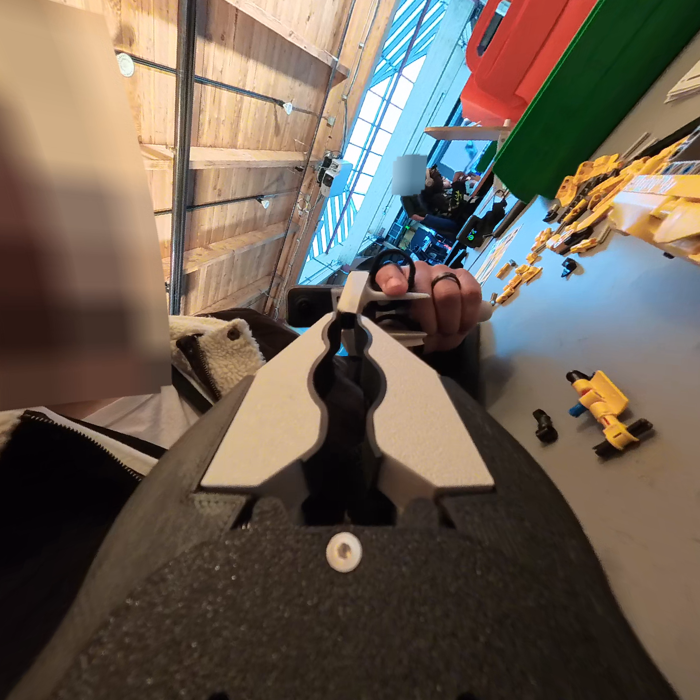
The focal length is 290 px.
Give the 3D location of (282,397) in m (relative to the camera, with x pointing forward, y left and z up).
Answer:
(0.086, 0.020, -0.014)

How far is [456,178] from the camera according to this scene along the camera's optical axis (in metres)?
2.951

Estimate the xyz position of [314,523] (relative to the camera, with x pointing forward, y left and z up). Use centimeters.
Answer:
(27.0, 3.3, -16.0)

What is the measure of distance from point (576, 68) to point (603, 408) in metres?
0.447

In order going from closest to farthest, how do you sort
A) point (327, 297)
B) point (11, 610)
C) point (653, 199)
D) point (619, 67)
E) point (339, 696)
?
1. point (339, 696)
2. point (653, 199)
3. point (11, 610)
4. point (327, 297)
5. point (619, 67)

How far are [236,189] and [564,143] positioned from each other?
4.530 m

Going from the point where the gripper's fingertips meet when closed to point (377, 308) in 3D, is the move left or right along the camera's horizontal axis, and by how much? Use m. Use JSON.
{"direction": "right", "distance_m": 0.025}

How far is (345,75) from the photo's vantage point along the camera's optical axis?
439.9cm

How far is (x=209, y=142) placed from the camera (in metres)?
3.266

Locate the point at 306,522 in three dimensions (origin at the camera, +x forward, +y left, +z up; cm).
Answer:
(26.8, 4.0, -15.8)

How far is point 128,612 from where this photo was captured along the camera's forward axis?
0.141ft

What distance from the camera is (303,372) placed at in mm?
96

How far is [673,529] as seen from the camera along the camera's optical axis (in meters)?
0.097

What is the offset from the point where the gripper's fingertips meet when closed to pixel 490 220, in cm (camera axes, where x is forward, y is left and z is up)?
(55.0, -33.8, 29.5)

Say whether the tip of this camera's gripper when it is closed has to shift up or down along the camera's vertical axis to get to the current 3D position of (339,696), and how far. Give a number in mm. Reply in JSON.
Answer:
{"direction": "down", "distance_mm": 58}

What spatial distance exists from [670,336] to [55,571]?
359mm

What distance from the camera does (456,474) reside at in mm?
66

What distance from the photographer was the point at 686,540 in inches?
3.65

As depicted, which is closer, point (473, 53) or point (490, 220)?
point (490, 220)

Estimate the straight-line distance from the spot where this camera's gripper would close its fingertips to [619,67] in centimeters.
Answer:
48.3

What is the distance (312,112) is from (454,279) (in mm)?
5663

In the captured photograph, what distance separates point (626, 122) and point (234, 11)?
154.81 inches

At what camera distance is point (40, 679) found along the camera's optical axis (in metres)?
0.040

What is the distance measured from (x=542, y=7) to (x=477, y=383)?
993 mm

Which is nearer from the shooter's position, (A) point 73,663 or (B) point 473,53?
(A) point 73,663

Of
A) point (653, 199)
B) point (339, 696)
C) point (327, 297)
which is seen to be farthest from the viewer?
point (327, 297)
